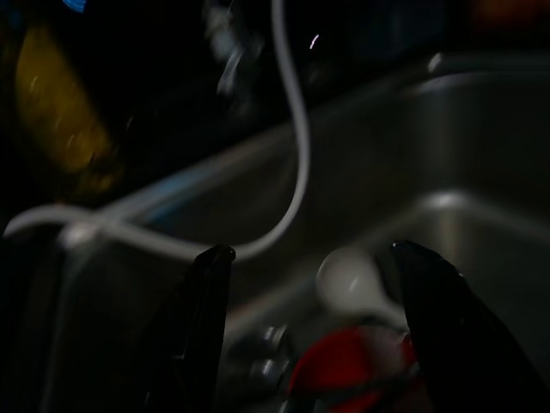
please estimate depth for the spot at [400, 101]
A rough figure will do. 43 cm
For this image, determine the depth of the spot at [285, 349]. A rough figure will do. 38 cm
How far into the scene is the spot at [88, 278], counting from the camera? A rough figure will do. 30 cm
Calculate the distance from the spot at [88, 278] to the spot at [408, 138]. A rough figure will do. 40 cm
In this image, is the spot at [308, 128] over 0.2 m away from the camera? Yes
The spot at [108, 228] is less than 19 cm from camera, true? No
